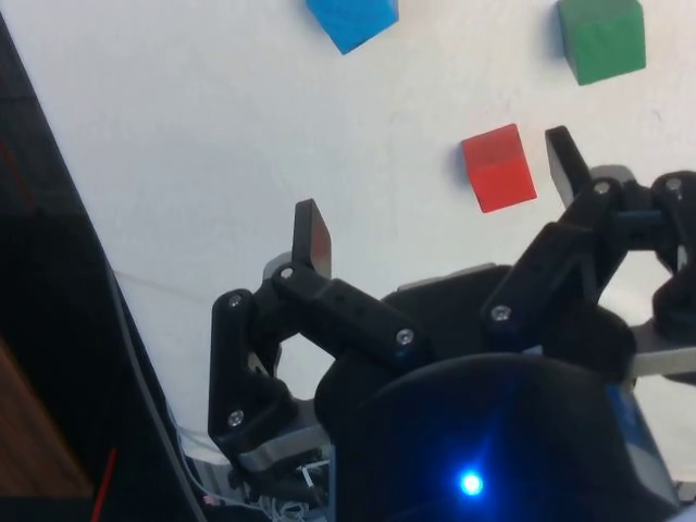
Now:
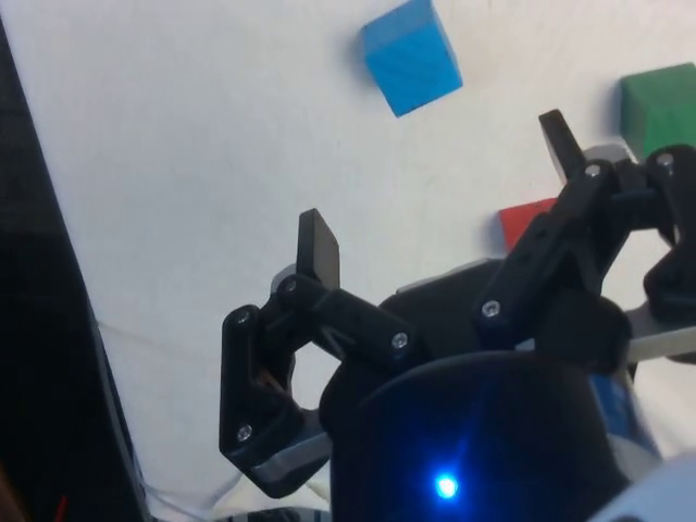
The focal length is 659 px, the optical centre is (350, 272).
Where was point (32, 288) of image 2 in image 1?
[76, 263]
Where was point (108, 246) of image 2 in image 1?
[114, 199]
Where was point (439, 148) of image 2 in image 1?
[397, 84]
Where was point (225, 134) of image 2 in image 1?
[202, 86]
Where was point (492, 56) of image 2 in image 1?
out of view
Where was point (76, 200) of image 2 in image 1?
[81, 158]
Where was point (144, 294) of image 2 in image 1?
[151, 242]
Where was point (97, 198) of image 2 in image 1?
[99, 155]
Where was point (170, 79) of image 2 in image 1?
[147, 39]
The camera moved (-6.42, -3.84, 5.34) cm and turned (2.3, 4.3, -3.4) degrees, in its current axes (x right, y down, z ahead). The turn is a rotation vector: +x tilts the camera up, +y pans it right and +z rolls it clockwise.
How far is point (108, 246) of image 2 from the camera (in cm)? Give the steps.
Match in image 1: (114, 199)
Lens distortion: small
Corrected for the turn = (114, 199) rotated by (-2.3, -4.3, 3.4) degrees = (62, 208)
Shift in x = 62 − 108 = -46 px
Pixels from centre = 62 − 350 = -288 px
Depth = (focal length × move right − pixels from centre × move ahead) / shift = (659 × (-6.42) − (-288) × 5.34) / (-46) = (-4230.78 − (-1537.92)) / (-46) = -2692.86 / (-46) = 58.5 cm
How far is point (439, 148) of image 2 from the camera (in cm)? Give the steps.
Match in image 1: (397, 84)
Lens distortion: small
Corrected for the turn = (397, 84) rotated by (-2.3, -4.3, 3.4) degrees = (357, 114)
Shift in x = 357 − 439 = -82 px
Pixels from centre = 357 − 350 = 7 px
Depth = (focal length × move right − pixels from centre × move ahead) / shift = (659 × (-6.42) − 7 × 5.34) / (-82) = (-4230.78 − 37.38) / (-82) = -4268.16 / (-82) = 52.1 cm
